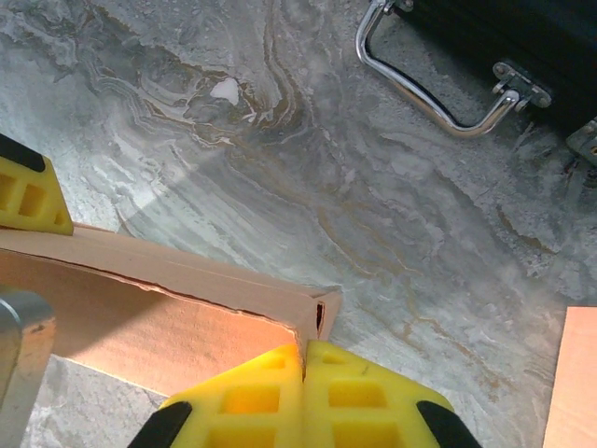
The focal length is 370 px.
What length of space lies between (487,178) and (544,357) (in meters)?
0.102

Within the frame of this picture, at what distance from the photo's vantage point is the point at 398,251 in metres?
0.213

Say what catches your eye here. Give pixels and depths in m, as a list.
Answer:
- metal handle (427,96): 0.219 m

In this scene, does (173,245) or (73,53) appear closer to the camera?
(173,245)

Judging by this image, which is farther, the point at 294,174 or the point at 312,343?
the point at 294,174

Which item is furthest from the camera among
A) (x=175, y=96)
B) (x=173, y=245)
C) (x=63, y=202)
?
(x=175, y=96)

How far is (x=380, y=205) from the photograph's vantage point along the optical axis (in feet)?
0.722

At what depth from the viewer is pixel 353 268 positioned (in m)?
0.214

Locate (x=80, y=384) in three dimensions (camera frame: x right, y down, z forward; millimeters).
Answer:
(-134, 98, 220)

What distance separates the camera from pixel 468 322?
200mm

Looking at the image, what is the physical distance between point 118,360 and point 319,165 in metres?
0.157

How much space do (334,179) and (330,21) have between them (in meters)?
0.115

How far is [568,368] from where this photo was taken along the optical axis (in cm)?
17.9

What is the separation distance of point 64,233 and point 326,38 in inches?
7.96

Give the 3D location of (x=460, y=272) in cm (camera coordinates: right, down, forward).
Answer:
(9.1, 2.7, 20.6)

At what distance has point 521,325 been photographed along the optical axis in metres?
0.196

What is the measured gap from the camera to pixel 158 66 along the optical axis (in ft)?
0.856

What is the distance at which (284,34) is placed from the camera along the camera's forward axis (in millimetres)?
253
